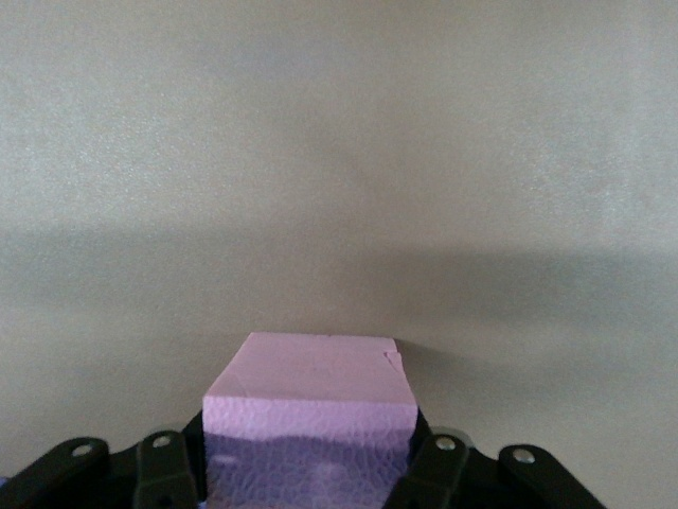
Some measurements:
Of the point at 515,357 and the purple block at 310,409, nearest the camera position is the purple block at 310,409.
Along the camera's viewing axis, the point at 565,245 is 16.8 cm out.
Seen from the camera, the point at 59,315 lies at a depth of 17.0 cm.
